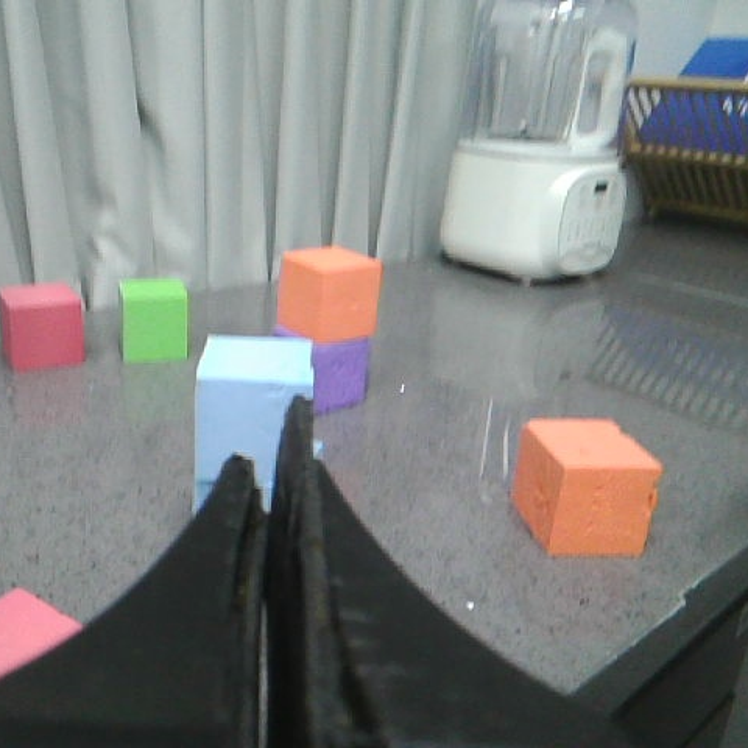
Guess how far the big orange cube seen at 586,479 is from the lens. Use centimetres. 44.7 cm
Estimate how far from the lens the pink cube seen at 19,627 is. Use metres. 0.299 m
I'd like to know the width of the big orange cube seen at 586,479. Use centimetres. 8.6 cm
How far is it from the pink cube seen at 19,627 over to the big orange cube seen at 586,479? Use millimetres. 318 mm
